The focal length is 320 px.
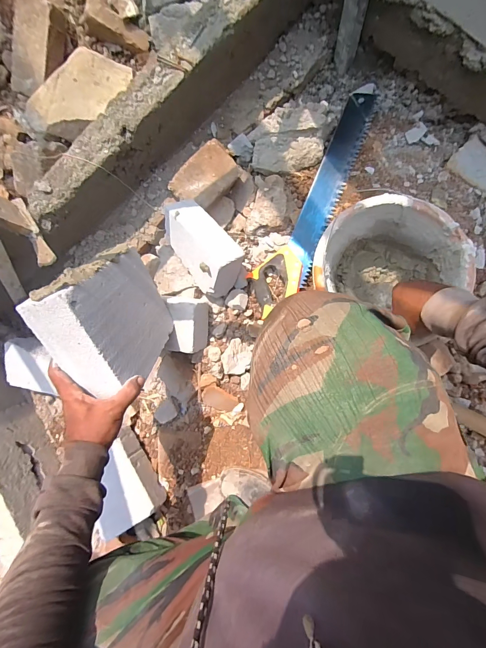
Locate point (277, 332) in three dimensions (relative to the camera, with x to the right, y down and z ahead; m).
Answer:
(0.030, 0.007, 0.274)

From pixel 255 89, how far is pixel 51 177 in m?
0.515

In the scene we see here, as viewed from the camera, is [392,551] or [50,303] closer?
[392,551]

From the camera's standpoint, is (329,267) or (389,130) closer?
(329,267)

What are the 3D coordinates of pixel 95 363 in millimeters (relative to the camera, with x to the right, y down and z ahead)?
(-214, 57, 458)

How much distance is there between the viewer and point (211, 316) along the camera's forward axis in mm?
765

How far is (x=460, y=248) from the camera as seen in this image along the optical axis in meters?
0.511

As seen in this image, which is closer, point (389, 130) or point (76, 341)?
point (76, 341)

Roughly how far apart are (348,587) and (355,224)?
1.760 ft

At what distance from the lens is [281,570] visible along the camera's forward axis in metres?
0.245

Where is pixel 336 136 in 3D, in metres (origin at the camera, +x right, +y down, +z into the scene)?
(0.219, -0.437, 0.736)

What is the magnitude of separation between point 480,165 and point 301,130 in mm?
383

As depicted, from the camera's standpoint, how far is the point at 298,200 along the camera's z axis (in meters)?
0.754

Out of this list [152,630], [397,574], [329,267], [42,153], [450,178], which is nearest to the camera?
[397,574]

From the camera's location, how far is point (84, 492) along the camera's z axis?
15.49 inches

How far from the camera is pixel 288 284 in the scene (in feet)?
2.339

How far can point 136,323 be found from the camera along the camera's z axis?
0.563 meters

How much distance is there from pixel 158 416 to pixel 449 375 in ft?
2.164

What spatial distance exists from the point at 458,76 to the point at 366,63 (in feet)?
0.784

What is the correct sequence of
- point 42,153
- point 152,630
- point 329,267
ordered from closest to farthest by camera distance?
point 152,630
point 329,267
point 42,153

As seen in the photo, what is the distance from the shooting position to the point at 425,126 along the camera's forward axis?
2.364 feet

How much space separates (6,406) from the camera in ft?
2.703

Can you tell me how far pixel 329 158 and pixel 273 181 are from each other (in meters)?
0.137
